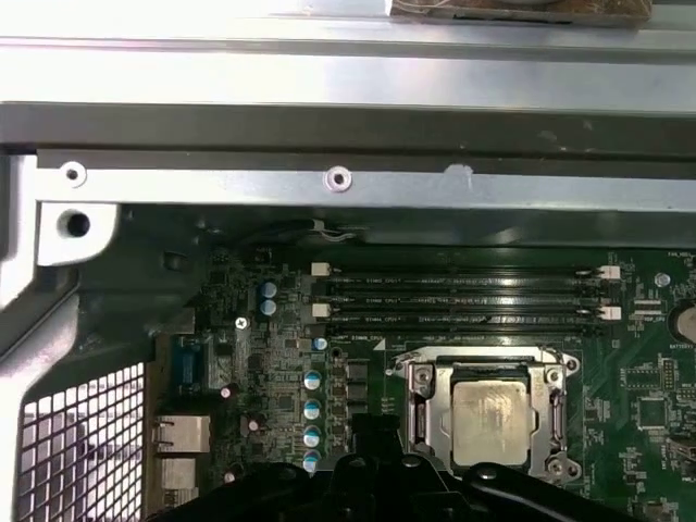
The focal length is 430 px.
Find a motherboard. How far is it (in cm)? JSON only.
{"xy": [539, 361], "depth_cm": 22.5}
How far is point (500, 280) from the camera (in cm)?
23.0
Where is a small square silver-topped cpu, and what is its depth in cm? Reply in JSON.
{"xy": [492, 421], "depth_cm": 22.0}
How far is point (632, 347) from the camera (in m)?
0.23
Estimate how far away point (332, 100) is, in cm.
26.1
